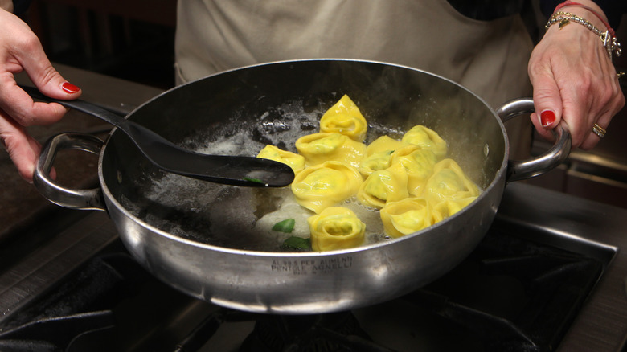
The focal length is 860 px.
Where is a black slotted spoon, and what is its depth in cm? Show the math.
Location: (182, 156)
Opposite edges: (20, 86), (285, 185)
Span in the image = sqrt((285 - 20)^2 + (185 - 86)^2) = 283 px
Real span: about 21.5 cm
Depth = focal length * real span / span in the image = 860 * 21.5 / 283 = 65.3 cm
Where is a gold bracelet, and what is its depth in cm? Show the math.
Location: (586, 23)
Opposite edges: (553, 14), (621, 49)
Span in the image = sqrt((621 - 553)^2 + (49 - 14)^2) = 76 px
Real span: about 6.7 cm
Depth = focal length * real span / span in the image = 860 * 6.7 / 76 = 75.8 cm
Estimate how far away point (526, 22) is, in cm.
90.1
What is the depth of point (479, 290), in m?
0.703
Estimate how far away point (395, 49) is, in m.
0.839
